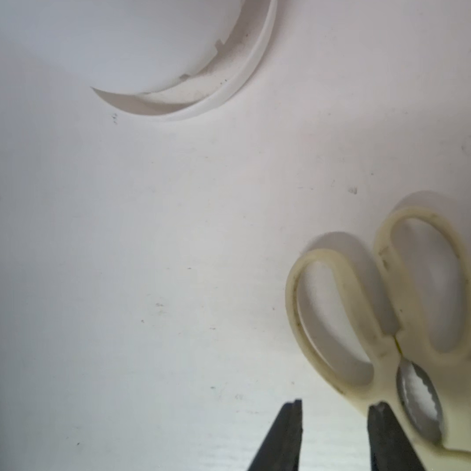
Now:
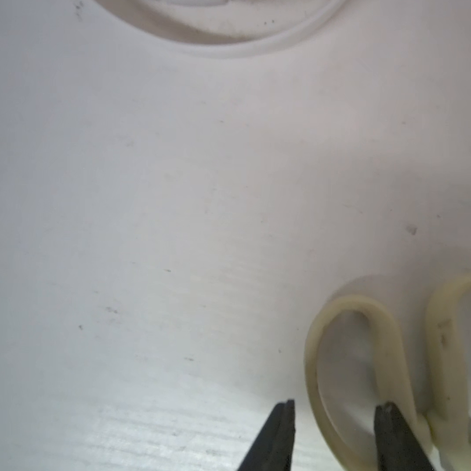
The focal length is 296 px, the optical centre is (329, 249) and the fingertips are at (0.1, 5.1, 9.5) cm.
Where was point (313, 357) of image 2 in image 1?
[292, 302]
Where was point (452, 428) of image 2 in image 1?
[411, 335]
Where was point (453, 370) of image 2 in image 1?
[399, 286]
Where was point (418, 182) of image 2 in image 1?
[350, 153]
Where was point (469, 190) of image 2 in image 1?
[392, 145]
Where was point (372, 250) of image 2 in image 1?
[325, 213]
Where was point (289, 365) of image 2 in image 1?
[281, 318]
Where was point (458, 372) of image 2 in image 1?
[404, 287]
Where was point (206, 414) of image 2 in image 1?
[231, 369]
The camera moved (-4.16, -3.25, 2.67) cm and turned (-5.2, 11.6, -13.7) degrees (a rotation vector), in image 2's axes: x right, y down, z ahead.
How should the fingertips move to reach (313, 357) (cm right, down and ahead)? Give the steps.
In image 1: (292, 302)
Lens distortion: small
With the camera's turn undone = (292, 302) rotated by (5.2, -11.6, 13.7) degrees = (221, 259)
Parallax in y = 259 − 357 = -98 px
Pixels from centre = 259 − 249 = 10 px
Depth = (focal length × move down − pixels from centre × move ahead) / parallax = (296 × (-3.25) − 10 × 2.67) / (-98) = (-962 − 26.7) / (-98) = -988.7 / (-98) = 10.1 cm
Right of the camera ≈ -0.5 cm
Down from the camera ≈ 3.4 cm
Offset = (right, down, depth) − fingertips = (-0.5, 3.4, 10.1) − (0.1, 5.1, 9.5) = (-0.6, -1.7, 0.6) cm
Would the fingertips close on that exact spot? maybe
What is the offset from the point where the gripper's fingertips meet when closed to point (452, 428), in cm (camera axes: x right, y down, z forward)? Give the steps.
In image 1: (411, 335)
Lens distortion: small
With the camera's turn undone = (411, 335) rotated by (5.2, -11.6, 13.7) degrees = (330, 314)
Parallax in x = 330 − 452 = -122 px
Pixels from centre = 330 − 329 = 1 px
Depth = (focal length × move right − pixels from centre × move ahead) / parallax = (296 × (-4.16) − 1 × 2.67) / (-122) = (-1231.36 − 2.67) / (-122) = -1234.03 / (-122) = 10.1 cm
Right of the camera ≈ 4.2 cm
Down from the camera ≈ 5.7 cm
Offset = (right, down, depth) − fingertips = (4.2, 5.7, 10.1) − (0.1, 5.1, 9.5) = (4.1, 0.6, 0.6) cm
Would the fingertips close on that exact spot? maybe
